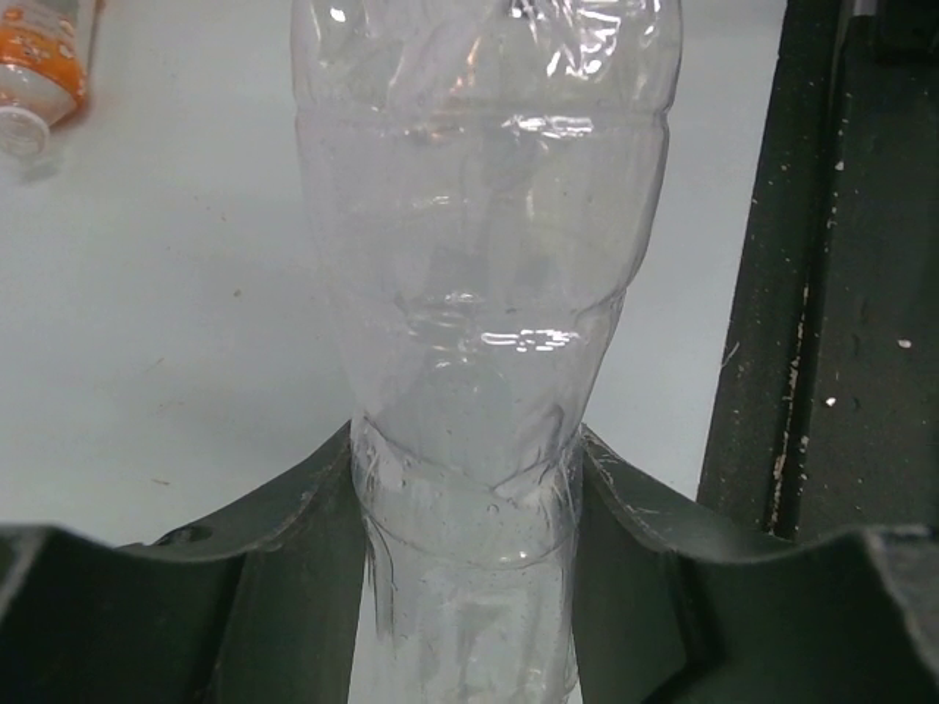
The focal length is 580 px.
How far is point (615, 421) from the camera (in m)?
0.240
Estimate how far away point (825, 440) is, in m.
0.217
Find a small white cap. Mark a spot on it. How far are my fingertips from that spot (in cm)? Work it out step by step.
Where the fingertips would meet: at (467, 424), depth ≈ 14.9 cm
Small white cap: at (24, 131), depth ≈ 37.3 cm
Forward = object depth - fingertip depth = 37.3 - 14.9 = 22.4 cm
Right of the fingertips ≈ -29.4 cm
Down from the fingertips ≈ -16.6 cm
Straight-line distance = √(forward² + right² + down²) = √(22.4² + (-29.4)² + (-16.6)²) = 40.5 cm
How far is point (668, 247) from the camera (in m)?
0.267
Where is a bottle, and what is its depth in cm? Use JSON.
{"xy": [44, 33], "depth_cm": 38.8}
